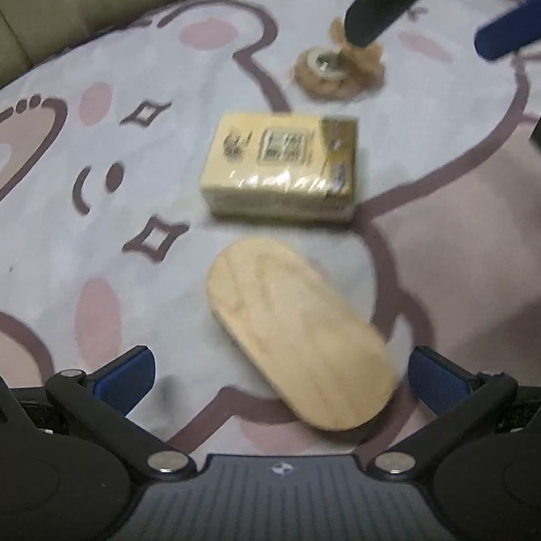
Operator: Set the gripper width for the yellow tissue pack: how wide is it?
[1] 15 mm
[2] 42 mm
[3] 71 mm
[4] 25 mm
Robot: 3
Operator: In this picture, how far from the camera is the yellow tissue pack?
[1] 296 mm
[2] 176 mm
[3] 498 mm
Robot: 2
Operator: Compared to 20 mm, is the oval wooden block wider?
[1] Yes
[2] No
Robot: 1
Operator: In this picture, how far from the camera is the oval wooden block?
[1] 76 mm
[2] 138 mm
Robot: 2
